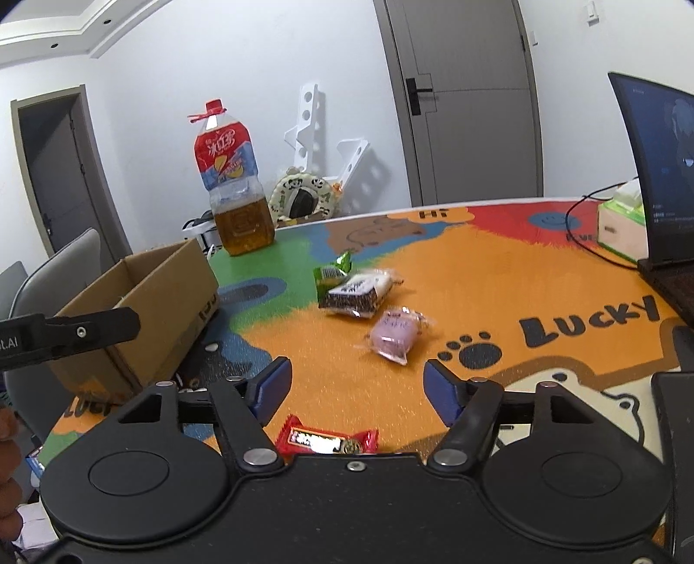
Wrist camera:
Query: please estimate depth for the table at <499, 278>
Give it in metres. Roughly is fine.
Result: ~0.34 metres
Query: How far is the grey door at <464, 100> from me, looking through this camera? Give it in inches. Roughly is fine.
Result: ~62 inches
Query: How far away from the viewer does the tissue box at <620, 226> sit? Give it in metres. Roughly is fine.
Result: ~0.30 metres
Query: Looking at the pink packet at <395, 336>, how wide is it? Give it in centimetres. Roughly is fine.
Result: ~4 centimetres
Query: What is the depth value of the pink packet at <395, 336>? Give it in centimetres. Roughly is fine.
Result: ~25 centimetres
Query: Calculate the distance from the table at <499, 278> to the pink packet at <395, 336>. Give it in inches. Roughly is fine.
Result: ~6 inches
